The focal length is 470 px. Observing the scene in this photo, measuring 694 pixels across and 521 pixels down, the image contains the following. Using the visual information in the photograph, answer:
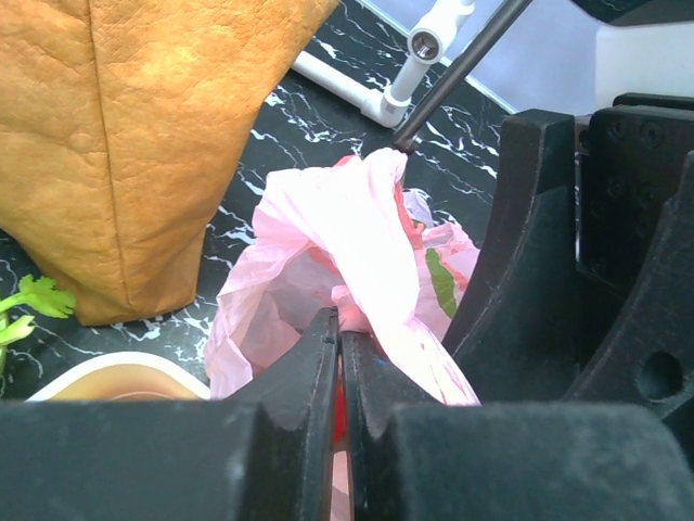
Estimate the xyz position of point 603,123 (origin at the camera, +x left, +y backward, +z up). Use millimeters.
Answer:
(-65, -118, 35)

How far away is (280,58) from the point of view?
292 mm

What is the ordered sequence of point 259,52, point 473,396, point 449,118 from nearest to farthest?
point 473,396
point 259,52
point 449,118

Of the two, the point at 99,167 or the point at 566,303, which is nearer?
the point at 566,303

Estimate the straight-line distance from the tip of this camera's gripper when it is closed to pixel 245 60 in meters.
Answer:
0.20

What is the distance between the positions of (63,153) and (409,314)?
0.851 feet

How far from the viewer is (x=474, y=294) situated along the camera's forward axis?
0.474 ft

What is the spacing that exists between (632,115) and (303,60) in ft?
1.70

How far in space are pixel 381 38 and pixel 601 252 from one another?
61.0 centimetres

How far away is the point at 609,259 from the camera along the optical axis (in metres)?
0.13

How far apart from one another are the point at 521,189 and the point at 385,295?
1.96 inches

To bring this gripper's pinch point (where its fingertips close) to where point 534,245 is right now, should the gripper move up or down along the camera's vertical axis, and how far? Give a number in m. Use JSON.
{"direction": "up", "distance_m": 0.023}

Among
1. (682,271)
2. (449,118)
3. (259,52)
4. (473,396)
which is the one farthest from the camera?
(449,118)

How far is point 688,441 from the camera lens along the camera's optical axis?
0.11 m

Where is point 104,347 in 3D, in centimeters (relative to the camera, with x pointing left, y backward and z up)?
(21.2, -40.7, -7.7)

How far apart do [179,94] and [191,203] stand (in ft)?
0.26

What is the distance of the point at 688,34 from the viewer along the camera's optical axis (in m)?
0.11

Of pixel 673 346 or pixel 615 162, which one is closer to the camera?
pixel 673 346

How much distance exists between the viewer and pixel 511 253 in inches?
5.28

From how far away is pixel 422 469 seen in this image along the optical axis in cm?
3.1

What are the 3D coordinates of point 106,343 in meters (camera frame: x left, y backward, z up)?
(0.211, -0.409, -0.073)

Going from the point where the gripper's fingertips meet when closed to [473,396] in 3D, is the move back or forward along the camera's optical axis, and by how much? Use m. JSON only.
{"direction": "back", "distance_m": 0.034}

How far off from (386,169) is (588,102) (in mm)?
629

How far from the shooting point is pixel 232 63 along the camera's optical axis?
0.910ft

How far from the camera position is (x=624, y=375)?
97mm

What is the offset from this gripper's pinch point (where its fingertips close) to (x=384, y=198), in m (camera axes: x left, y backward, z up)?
(-0.015, 0.000, 0.039)

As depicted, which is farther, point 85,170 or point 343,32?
point 343,32
